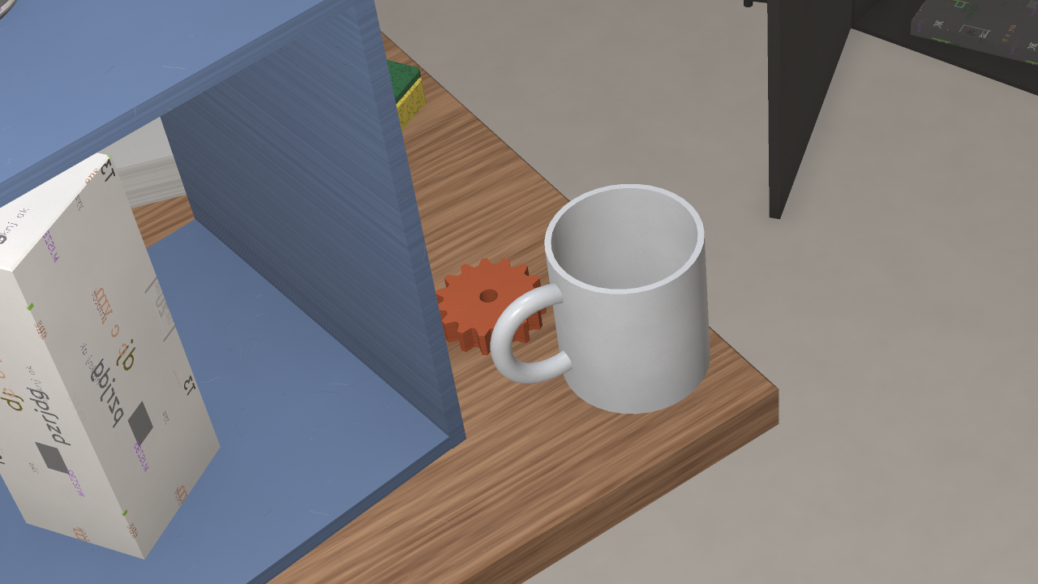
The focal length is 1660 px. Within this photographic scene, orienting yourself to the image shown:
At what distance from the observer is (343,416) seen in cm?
79.8

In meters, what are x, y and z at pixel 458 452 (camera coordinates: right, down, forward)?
(-0.029, 0.076, 0.786)

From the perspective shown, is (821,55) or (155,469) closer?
(155,469)

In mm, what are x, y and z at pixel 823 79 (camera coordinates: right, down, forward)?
(407, -284, 2220)

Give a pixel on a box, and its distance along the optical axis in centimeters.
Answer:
(92, 369), 68.2 centimeters

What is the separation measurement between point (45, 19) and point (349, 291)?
219 millimetres

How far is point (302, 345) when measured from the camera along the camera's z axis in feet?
2.741

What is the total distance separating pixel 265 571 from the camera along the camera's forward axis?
0.740m

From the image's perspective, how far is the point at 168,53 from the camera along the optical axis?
586 millimetres

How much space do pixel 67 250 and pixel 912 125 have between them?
171.3 cm

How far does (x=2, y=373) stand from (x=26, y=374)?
1.4cm

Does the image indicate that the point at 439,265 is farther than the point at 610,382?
Yes

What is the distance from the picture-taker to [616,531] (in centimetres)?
179.0

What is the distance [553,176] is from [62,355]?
1577 mm

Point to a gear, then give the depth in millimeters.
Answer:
(484, 302), 835 millimeters

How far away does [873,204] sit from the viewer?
82.78 inches

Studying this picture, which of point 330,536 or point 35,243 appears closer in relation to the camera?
point 35,243

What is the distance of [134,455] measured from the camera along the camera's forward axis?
0.724 meters

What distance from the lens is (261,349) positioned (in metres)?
0.836
